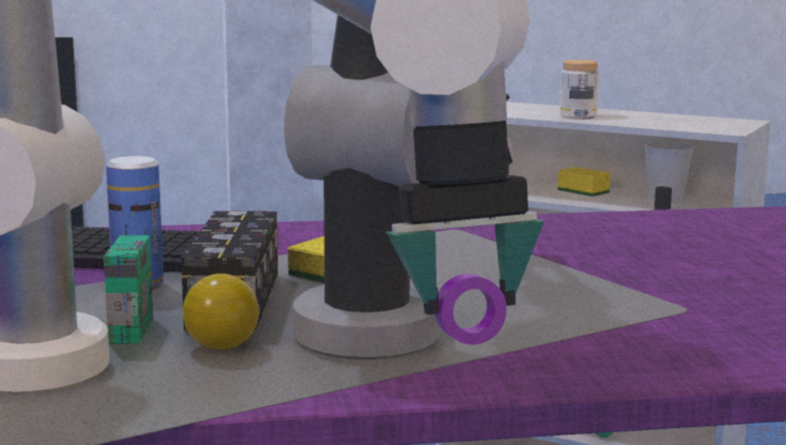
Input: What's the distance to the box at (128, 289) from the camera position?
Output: 1.03 metres
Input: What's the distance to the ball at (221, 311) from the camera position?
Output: 0.99 metres
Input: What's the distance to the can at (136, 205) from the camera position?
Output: 1.18 metres
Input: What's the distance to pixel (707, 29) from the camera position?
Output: 5.03 metres
